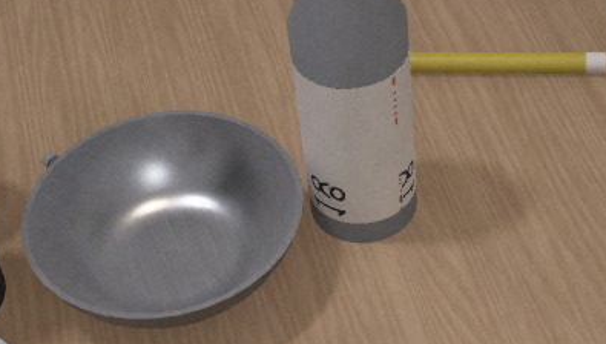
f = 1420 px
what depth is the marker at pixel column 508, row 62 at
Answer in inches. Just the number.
31.1
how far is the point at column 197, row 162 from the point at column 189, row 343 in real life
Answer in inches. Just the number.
4.1
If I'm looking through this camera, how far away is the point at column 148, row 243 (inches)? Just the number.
28.7
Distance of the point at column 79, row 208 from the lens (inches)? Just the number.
28.7
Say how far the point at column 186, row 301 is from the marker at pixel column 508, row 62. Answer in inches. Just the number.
9.1
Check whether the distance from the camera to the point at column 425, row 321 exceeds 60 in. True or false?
False.
